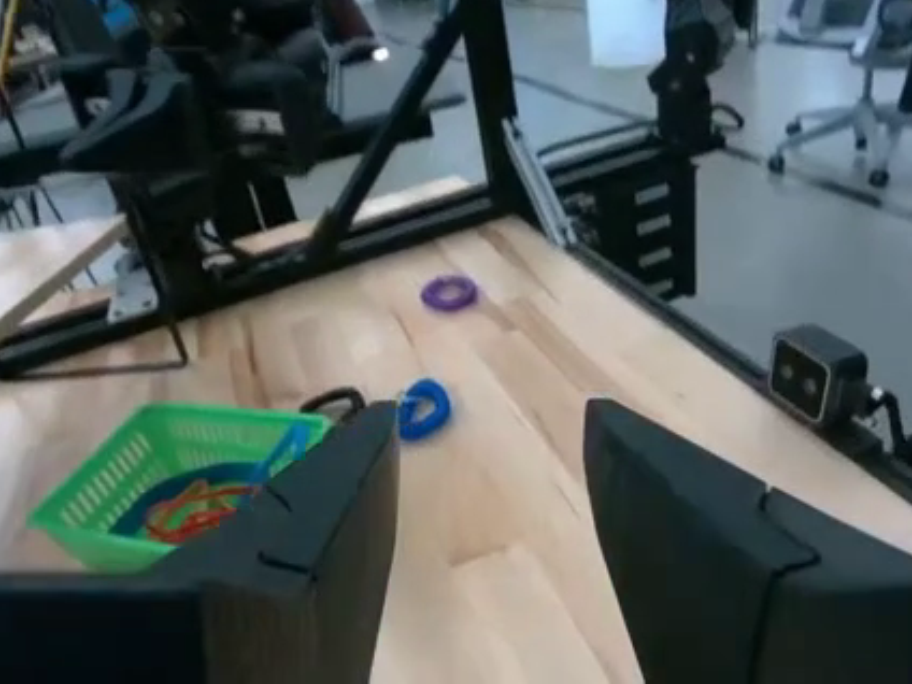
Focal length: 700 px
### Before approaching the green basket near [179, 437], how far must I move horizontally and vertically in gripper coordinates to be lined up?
18.6 cm left, 19.6 cm down

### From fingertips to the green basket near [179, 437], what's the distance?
roughly 42.2 cm

